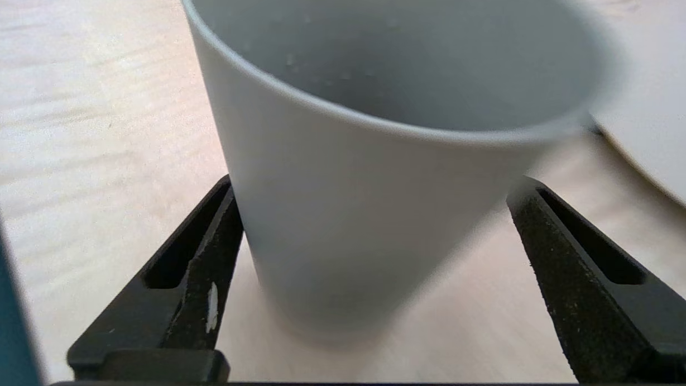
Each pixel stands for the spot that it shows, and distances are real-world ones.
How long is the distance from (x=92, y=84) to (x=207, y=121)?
7.2 cm

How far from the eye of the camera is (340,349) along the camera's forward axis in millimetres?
134

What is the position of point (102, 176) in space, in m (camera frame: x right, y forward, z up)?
(-0.111, 0.168, 0.008)

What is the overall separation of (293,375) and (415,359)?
4.5cm

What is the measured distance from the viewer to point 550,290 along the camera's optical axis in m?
0.094

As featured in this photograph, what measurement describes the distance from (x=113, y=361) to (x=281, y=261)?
4.0cm

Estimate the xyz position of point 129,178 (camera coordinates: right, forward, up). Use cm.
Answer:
(-9.9, 17.0, 0.7)

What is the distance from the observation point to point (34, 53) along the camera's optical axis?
0.715ft

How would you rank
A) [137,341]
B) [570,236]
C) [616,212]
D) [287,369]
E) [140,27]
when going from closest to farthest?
[137,341] < [570,236] < [287,369] < [616,212] < [140,27]

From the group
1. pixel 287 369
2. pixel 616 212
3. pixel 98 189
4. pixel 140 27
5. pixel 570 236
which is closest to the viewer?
pixel 570 236

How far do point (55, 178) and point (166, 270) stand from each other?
12.0cm

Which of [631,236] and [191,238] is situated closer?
[191,238]

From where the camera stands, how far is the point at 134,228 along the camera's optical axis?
0.503 ft

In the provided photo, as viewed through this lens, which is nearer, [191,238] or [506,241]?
[191,238]

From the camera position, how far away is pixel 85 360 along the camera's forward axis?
0.204ft

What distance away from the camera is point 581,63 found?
0.239ft

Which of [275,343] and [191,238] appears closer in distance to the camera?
[191,238]

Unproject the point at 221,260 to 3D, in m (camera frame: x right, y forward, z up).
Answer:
(-0.032, 0.096, -0.018)

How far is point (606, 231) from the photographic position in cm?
19.0

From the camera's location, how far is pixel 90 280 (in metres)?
0.137

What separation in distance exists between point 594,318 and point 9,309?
179 mm

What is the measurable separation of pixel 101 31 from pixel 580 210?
0.318m

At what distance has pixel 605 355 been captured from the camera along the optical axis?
0.072m
